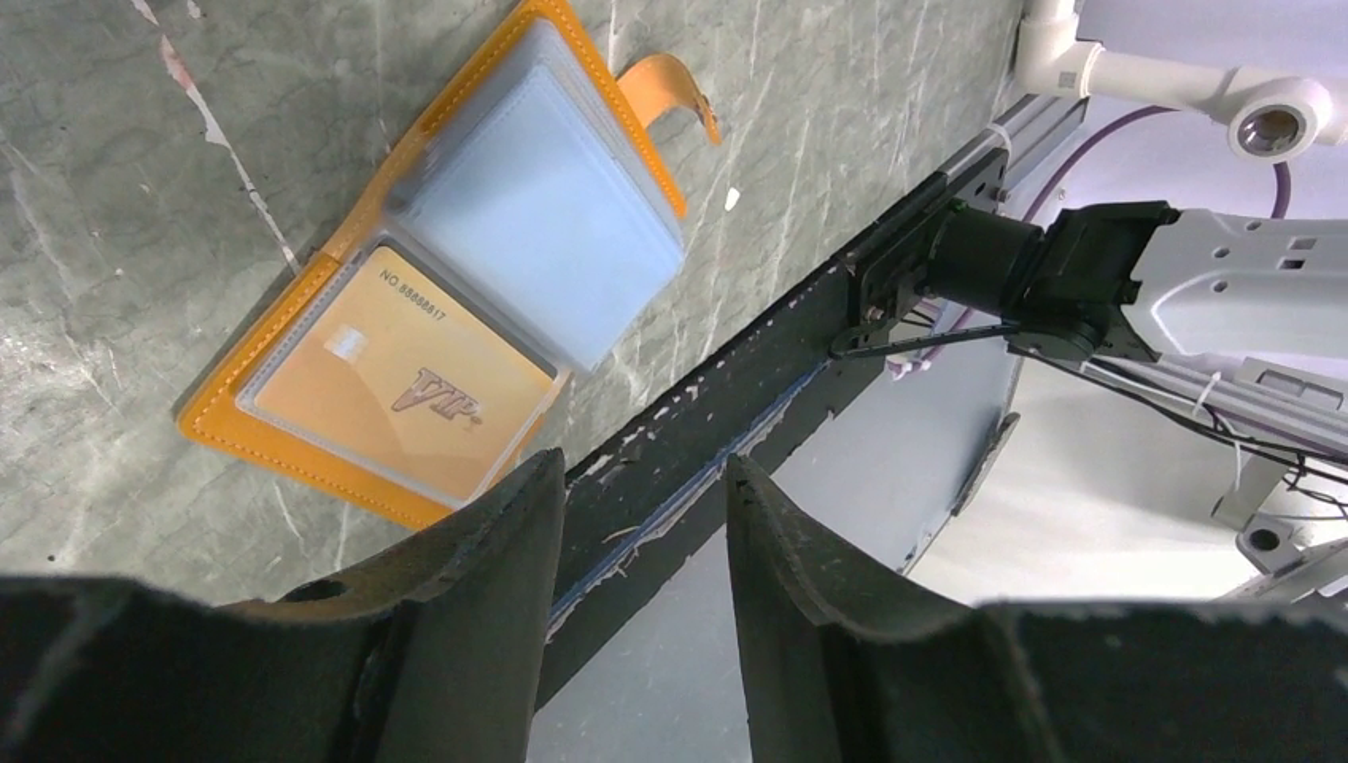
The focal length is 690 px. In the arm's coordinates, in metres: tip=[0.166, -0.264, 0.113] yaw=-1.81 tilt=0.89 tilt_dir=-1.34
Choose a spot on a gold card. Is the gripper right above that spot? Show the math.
Gold card: pixel (399, 385)
Going straight down, the gripper lands at: (422, 338)
Offset right in the picture: about -0.009 m
Offset up in the picture: about -0.014 m
Picture right, in the arm's axes = (cos(yaw), sin(yaw)) = (cos(-1.81), sin(-1.81)) = (-0.237, -0.972)
Picture up, in the arm's axes = (-sin(yaw), cos(yaw)) = (0.972, -0.237)
Move = offset right * picture right + offset up * picture up = -0.009 * (-0.237, -0.972) + (-0.014) * (0.972, -0.237) = (-0.011, 0.012) m
New position = tip + move = (0.166, -0.264) + (-0.011, 0.012) = (0.155, -0.252) m
Length of the move = sqrt((-0.011)^2 + 0.012^2) = 0.016 m
Lined up (within 0.02 m)? 0.016 < 0.02, so yes
